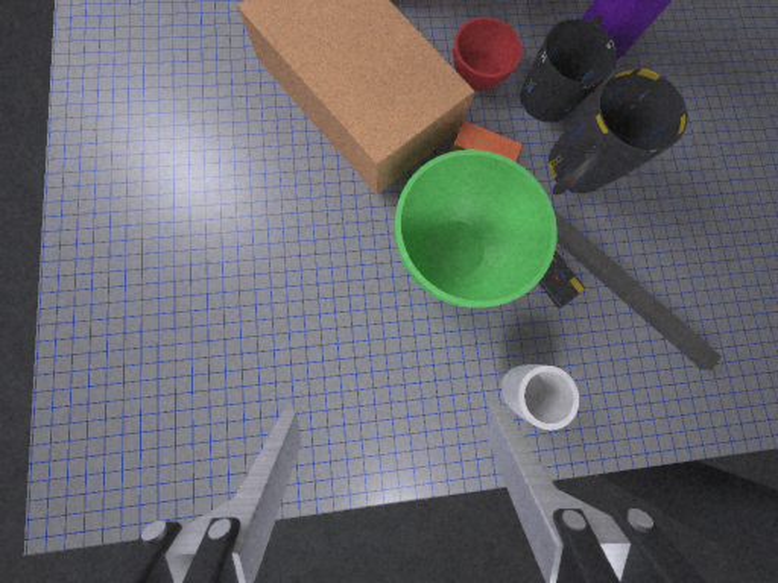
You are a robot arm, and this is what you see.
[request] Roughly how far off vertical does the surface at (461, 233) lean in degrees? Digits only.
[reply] 90
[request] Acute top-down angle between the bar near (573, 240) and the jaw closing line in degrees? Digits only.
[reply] 45
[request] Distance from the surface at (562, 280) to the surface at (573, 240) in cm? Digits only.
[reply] 4.3
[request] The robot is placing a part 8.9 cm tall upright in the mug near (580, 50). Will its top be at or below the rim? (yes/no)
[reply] No
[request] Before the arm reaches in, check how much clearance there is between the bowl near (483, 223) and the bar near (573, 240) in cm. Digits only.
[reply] 4.2
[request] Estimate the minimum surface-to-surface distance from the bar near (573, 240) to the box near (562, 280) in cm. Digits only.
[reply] 1.0
